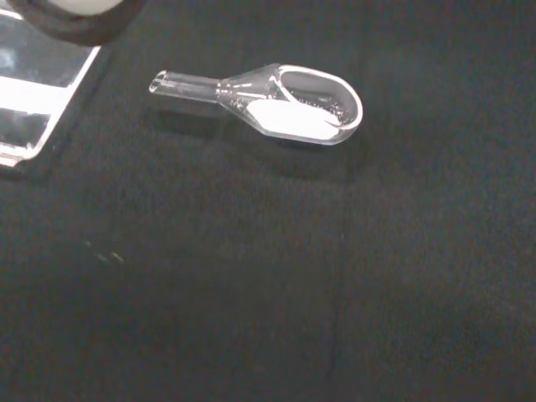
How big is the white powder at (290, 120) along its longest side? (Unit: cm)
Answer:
4.4 centimeters
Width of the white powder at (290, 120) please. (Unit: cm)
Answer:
1.6 centimeters
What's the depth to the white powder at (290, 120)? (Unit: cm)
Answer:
26.2 centimeters
